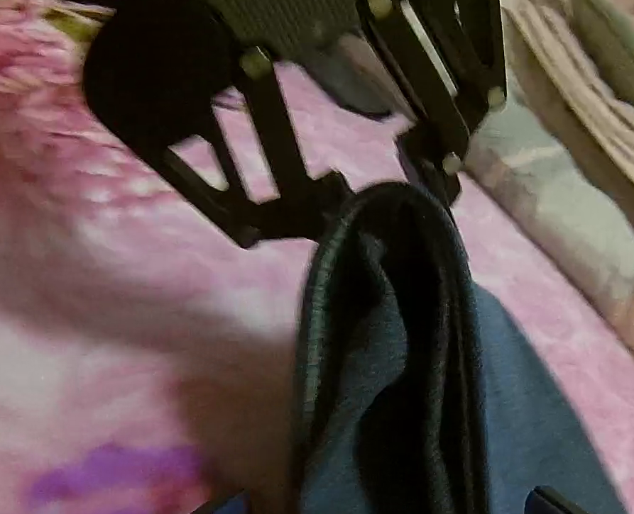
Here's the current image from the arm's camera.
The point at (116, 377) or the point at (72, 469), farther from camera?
point at (116, 377)
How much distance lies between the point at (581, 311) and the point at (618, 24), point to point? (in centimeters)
59.7
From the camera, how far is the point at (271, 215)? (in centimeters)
17.4
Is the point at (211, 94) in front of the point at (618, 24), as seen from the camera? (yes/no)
yes
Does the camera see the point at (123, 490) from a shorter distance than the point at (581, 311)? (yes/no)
yes
